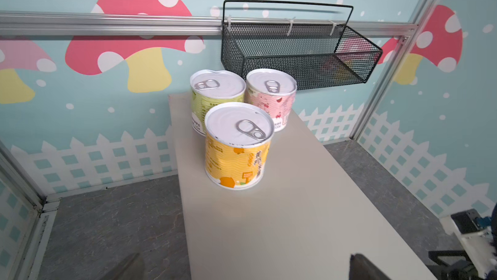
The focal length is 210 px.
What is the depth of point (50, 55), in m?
0.42
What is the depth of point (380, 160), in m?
0.89
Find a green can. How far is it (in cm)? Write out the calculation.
Pixel: (217, 87)
Opposite edges: (191, 103), (243, 101)
Apparent size = √((243 - 191)² + (103 - 101)²) = 52 px
Real size ≈ 6.8 cm
Distance = focal length · real size / apparent size = 210 · 6.8 / 52 = 27.5 cm
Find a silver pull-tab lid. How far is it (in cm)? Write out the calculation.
Pixel: (254, 133)
Opposite edges: (237, 122), (266, 137)
Apparent size = √((266 - 237)² + (137 - 122)²) = 33 px
Real size ≈ 3.5 cm
Distance = focal length · real size / apparent size = 210 · 3.5 / 33 = 22.3 cm
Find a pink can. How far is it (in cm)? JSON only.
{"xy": [270, 84], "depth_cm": 29.6}
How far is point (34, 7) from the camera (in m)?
0.38
